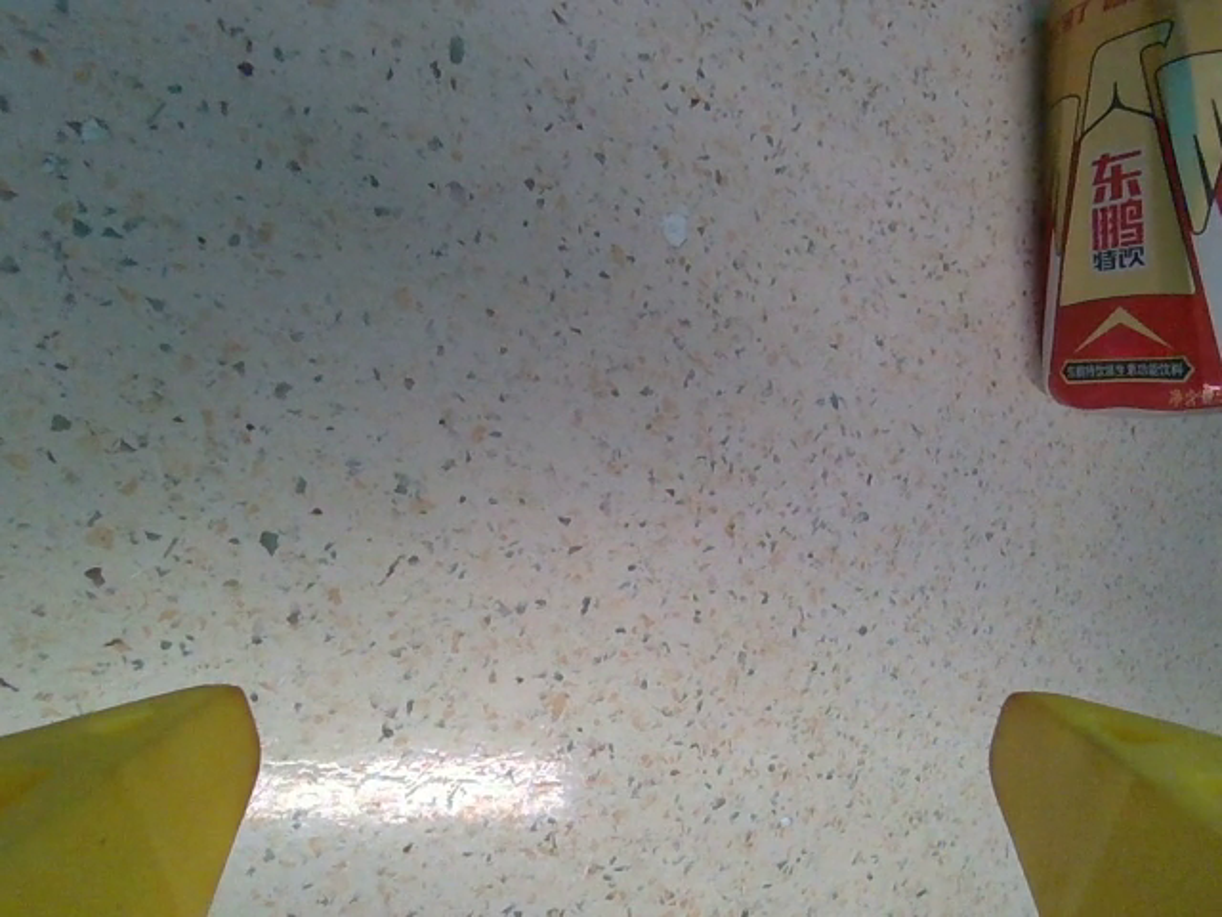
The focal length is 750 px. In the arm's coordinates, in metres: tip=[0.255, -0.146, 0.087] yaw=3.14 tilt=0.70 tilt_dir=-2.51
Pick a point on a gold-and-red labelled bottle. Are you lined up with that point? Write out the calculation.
Gold-and-red labelled bottle: at (1135, 65)
Spot straight below the gripper: (419, 596)
Offset right in the image: about 0.210 m
Offset up in the image: about 0.142 m
Image right, in the arm's axes = (cos(yaw), sin(yaw)) = (cos(3.14), sin(3.14)) = (-1.000, 0.002)
Image up, in the arm's axes = (-sin(yaw), cos(yaw)) = (-0.002, -1.000)
Move = offset right * image right + offset up * image up = 0.210 * (-1.000, 0.002) + 0.142 * (-0.002, -1.000) = (-0.210, -0.142) m
Target = tip + move = (0.255, -0.146) + (-0.210, -0.142) = (0.045, -0.288) m
Length of the move = sqrt((-0.210)^2 + (-0.142)^2) = 0.254 m
Lined up (within 0.02 m)? 0.254 >= 0.02, so no
